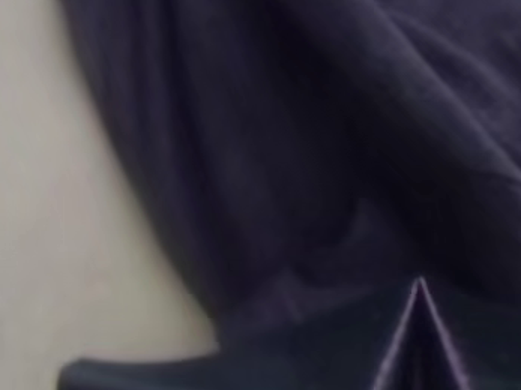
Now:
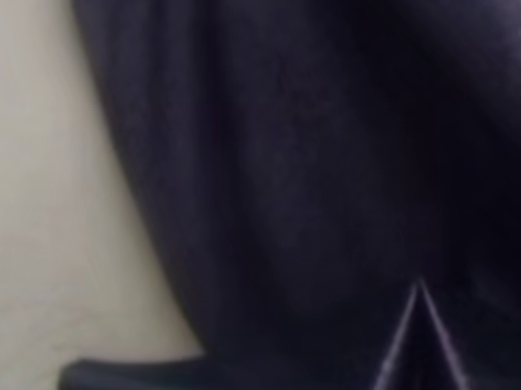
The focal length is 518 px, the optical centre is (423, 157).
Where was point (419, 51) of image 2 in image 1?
[313, 54]
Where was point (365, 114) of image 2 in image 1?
[282, 102]
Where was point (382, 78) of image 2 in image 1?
[291, 76]
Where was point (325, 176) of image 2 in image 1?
[257, 146]
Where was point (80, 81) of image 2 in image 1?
[82, 104]
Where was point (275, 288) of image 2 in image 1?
[229, 228]
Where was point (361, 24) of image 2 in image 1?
[276, 41]
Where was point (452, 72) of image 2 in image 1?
[333, 65]
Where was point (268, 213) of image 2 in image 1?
[221, 176]
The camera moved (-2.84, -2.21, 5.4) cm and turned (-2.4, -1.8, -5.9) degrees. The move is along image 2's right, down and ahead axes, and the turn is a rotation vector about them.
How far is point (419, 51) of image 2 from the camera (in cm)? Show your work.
Match in image 1: (313, 54)
Lens distortion: small
Without the rotation = (313, 54) rotated by (2.4, 1.8, 5.9) degrees = (341, 22)
Disparity in x = 341 − 419 = -78 px
Pixels from centre = 341 − 423 = -82 px
Depth = (focal length × move right − pixels from centre × move ahead) / disparity = (518 × (-2.84) − (-82) × 5.4) / (-78) = (-1471.12 − (-442.8)) / (-78) = -1028.32 / (-78) = 13.2 cm
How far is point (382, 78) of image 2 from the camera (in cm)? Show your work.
Match in image 1: (291, 76)
Lens distortion: small
Without the rotation = (291, 76) rotated by (2.4, 1.8, 5.9) degrees = (317, 42)
Disparity in x = 317 − 382 = -65 px
Pixels from centre = 317 − 423 = -106 px
Depth = (focal length × move right − pixels from centre × move ahead) / disparity = (518 × (-2.84) − (-106) × 5.4) / (-65) = (-1471.12 − (-572.4)) / (-65) = -898.72 / (-65) = 13.8 cm
